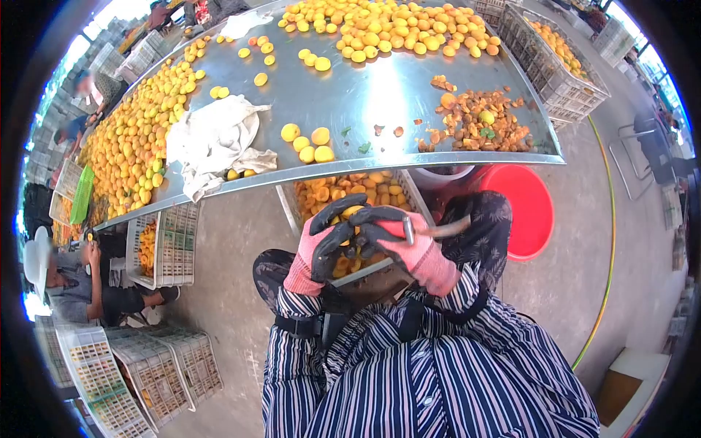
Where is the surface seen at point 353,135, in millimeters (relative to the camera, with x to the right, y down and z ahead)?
(-16, -215, 499)

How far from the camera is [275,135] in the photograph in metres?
0.52

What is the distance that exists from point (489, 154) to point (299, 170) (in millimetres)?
406

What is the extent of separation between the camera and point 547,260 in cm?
79.7

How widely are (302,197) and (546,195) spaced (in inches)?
33.68

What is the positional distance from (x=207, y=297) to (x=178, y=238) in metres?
0.32

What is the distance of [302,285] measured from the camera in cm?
30.1

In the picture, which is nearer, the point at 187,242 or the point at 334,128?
the point at 334,128

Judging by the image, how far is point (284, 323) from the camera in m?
0.30

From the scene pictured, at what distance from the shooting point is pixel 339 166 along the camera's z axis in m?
0.43

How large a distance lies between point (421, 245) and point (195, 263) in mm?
1112

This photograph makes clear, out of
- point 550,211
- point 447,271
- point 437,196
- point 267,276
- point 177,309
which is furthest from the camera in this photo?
point 177,309

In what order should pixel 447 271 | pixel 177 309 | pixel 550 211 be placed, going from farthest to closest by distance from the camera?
1. pixel 177 309
2. pixel 550 211
3. pixel 447 271

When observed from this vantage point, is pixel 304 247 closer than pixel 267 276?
Yes

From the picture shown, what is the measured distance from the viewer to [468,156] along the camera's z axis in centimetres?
41.2

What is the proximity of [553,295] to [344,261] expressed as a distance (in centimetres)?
104.2

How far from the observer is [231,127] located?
46.3 cm

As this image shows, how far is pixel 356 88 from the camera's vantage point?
0.53 meters

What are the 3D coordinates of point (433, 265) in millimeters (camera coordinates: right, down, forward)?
(93, 49, 274)

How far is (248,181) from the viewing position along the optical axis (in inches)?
17.60

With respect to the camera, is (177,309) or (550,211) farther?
(177,309)

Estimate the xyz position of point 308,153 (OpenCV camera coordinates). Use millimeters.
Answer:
(-114, -160, 465)

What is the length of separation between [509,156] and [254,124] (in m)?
0.64
